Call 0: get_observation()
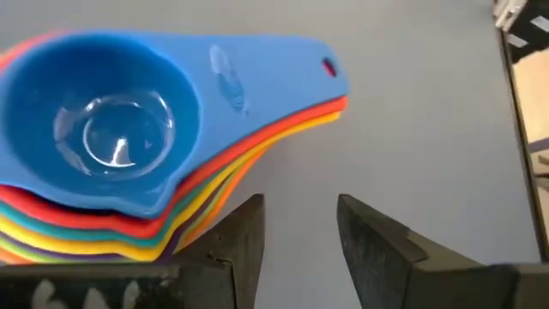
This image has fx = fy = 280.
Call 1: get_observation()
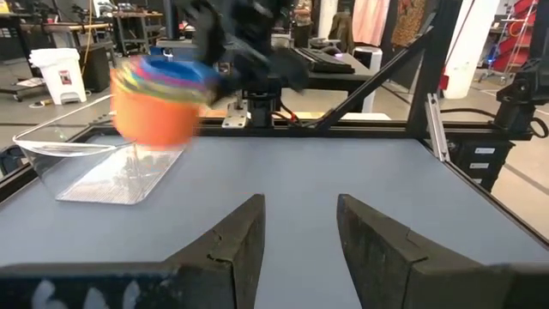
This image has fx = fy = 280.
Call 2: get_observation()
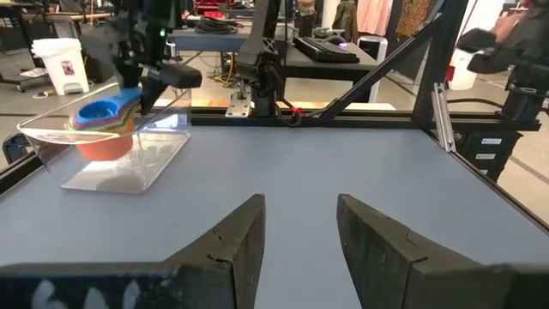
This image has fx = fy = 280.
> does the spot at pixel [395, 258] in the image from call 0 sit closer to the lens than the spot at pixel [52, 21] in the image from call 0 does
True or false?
True.
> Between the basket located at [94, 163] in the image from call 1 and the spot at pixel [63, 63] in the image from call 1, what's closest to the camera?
basket located at [94, 163] in the image from call 1
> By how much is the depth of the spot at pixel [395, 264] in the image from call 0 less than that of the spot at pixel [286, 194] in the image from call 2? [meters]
0.334
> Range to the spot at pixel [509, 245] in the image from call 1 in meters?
0.343
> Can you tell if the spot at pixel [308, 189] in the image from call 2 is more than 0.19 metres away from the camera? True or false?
True.
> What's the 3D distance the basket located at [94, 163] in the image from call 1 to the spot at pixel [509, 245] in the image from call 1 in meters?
0.530
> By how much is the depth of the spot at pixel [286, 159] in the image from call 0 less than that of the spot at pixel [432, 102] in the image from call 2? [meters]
0.443
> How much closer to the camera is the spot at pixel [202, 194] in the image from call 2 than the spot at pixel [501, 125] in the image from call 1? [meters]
0.269
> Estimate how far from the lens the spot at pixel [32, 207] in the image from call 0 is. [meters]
0.065
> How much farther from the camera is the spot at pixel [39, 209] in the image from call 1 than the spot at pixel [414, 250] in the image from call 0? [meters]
0.306
